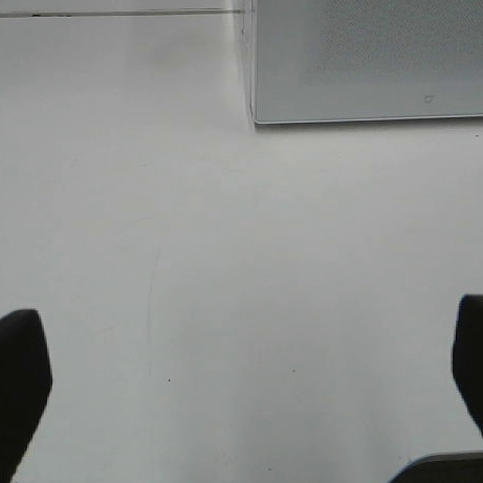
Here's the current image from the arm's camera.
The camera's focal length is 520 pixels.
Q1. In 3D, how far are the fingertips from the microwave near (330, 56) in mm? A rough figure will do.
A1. 423 millimeters.

